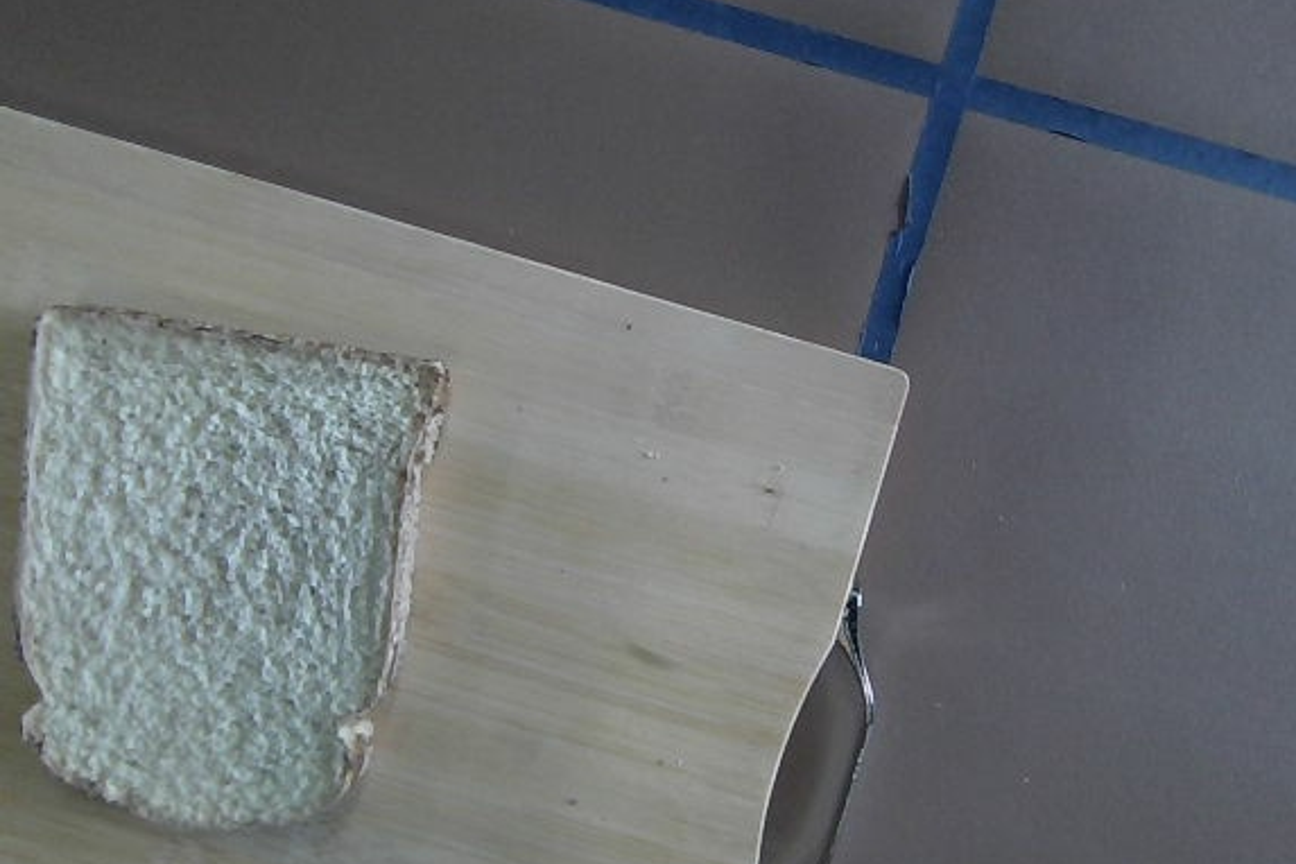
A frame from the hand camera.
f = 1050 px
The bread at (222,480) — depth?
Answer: 29.0 cm.
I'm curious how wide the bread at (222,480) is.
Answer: My estimate is 10.6 cm.
